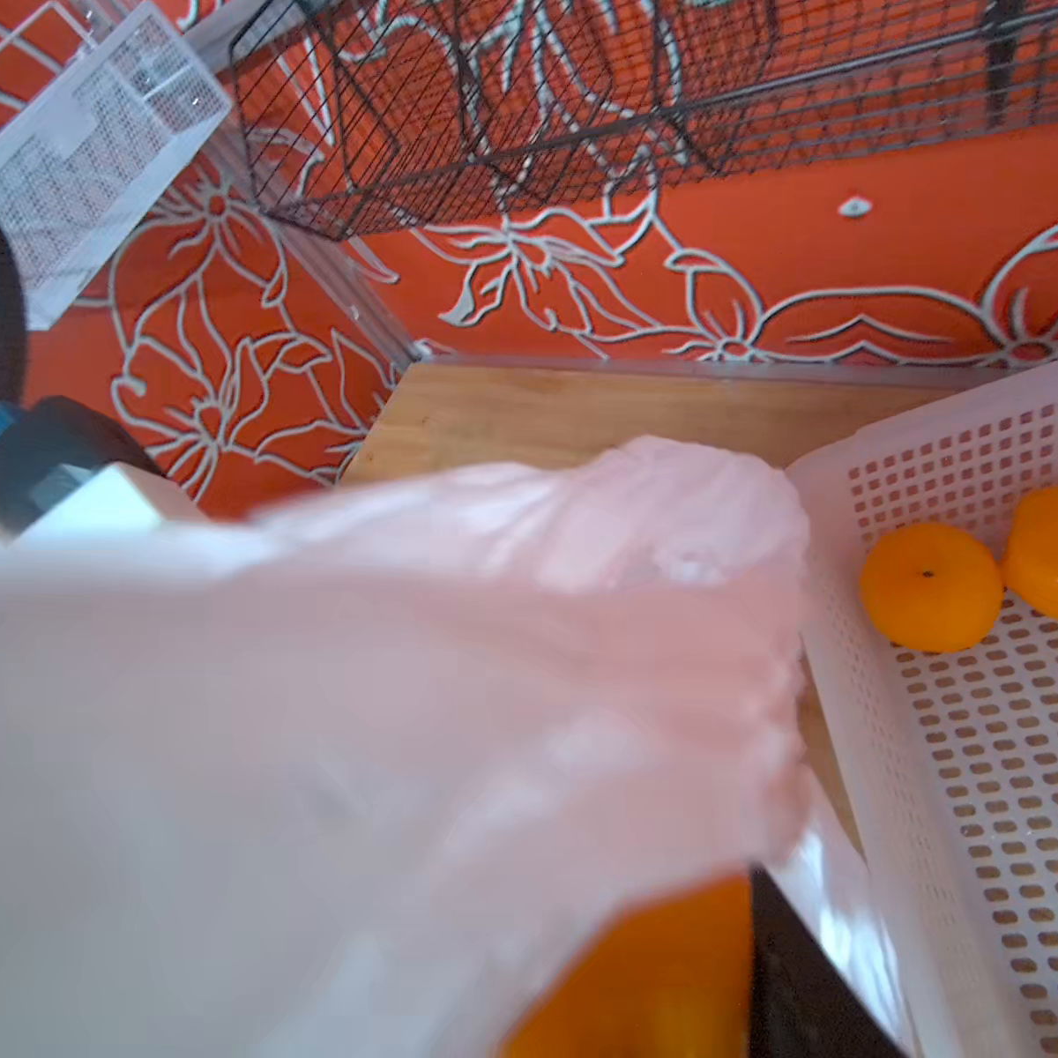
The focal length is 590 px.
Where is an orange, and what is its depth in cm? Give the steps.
Position in the image: (932, 589)
Opposite edges: (931, 523), (931, 651)
Size in the image = 651 - 523 = 128 px
Physical size ≈ 7.3 cm
Depth = focal length × physical size / size in the image = 590 × 7.3 / 128 = 33.6 cm
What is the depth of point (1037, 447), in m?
0.354
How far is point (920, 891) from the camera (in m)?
0.272
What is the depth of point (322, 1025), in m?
0.136
